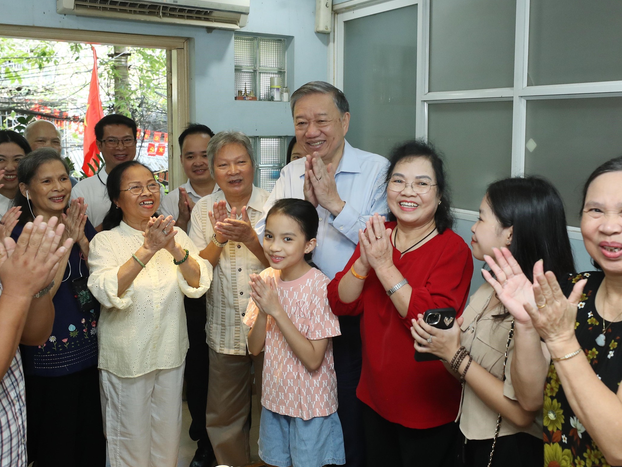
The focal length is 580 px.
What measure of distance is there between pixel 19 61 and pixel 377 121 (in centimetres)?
384

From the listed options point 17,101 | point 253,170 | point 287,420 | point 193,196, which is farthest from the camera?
point 17,101

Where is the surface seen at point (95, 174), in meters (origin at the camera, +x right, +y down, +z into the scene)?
(-1.28, -0.35, 3.40)

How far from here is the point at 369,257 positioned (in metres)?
1.85

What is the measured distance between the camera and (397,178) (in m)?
1.94

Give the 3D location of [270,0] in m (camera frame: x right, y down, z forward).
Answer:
(-0.32, -1.83, 4.57)

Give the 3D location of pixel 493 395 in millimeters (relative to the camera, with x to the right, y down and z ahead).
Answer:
(481, 429, 1571)

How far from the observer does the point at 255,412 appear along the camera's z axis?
12.0ft

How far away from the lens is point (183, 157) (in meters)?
3.22

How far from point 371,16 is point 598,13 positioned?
193 cm

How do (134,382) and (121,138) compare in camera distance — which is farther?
(121,138)

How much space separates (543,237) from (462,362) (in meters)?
0.40

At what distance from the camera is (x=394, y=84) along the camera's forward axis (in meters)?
4.34

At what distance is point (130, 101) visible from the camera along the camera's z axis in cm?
619

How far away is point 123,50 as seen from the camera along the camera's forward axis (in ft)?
19.8

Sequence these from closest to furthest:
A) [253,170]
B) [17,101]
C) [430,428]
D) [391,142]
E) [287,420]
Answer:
1. [430,428]
2. [287,420]
3. [253,170]
4. [391,142]
5. [17,101]

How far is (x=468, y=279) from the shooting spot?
6.33 feet

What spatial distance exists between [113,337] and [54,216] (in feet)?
1.75

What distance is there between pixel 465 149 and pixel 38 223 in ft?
9.73

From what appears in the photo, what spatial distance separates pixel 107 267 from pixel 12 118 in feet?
14.7

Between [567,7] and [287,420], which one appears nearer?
[287,420]

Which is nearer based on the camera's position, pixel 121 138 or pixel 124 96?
pixel 121 138

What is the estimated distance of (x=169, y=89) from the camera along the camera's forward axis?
4.53 meters
